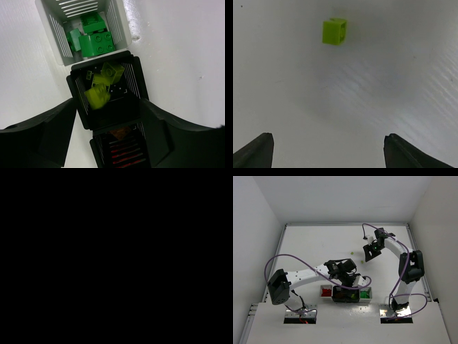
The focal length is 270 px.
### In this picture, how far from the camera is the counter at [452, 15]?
About 18.0 cm

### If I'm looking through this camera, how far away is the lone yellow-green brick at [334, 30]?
About 19.0 cm

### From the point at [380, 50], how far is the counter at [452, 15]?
About 5.2 cm

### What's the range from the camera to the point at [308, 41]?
About 21.3 cm

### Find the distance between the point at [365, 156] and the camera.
About 24.0 cm

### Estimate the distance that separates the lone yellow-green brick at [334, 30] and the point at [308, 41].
About 3.2 cm

